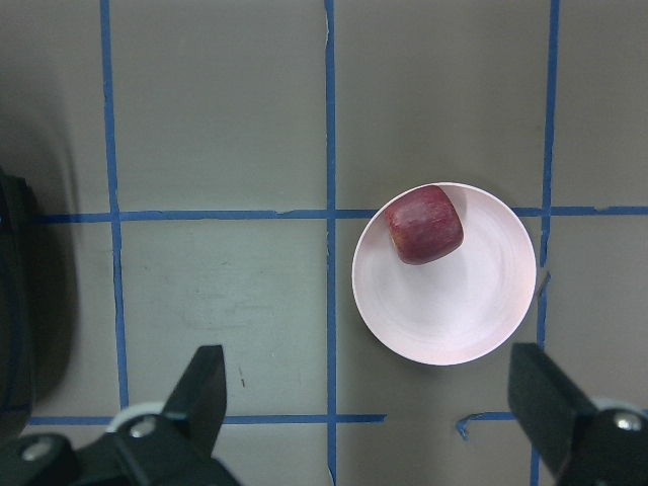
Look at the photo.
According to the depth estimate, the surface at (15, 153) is 514 mm from the camera.
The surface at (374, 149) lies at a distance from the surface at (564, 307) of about 281 mm.
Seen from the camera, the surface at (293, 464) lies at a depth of 553 mm.
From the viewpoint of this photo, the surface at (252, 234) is 527 mm away.
